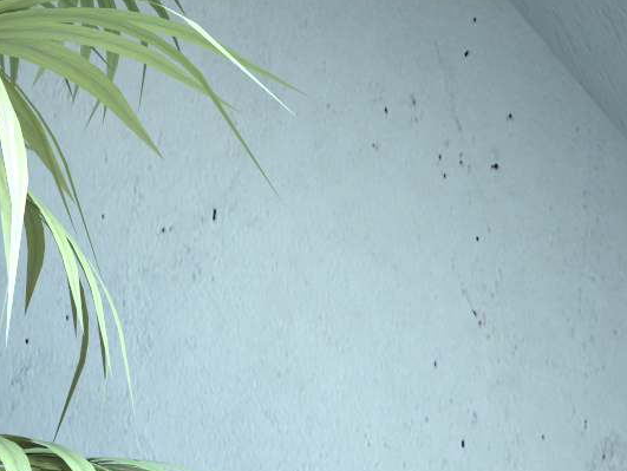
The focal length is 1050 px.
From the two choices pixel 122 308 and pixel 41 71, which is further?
pixel 122 308

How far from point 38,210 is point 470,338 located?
1.04m

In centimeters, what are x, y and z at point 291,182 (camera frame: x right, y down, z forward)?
(-3, -7, 145)

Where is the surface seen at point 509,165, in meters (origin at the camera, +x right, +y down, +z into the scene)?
(0.27, -0.10, 1.46)

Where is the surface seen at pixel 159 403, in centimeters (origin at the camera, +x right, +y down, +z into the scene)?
(-21, 23, 141)

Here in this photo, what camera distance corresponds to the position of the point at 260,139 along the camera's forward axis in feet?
4.79

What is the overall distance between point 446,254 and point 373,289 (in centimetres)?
11

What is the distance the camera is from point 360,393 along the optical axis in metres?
1.42

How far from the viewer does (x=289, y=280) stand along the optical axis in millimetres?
1435

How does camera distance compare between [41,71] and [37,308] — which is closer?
[41,71]

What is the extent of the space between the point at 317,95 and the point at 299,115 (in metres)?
0.04

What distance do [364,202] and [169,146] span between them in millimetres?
278

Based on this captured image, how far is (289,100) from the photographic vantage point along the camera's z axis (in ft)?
4.82

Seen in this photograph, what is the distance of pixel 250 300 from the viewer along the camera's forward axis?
143 centimetres

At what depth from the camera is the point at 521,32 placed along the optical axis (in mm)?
1485

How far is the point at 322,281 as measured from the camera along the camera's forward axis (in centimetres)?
144

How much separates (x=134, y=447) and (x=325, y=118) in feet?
1.71

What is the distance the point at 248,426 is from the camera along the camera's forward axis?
4.62ft

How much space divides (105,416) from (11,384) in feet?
0.44

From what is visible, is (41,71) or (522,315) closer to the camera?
(41,71)

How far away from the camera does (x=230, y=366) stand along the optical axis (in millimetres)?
1418
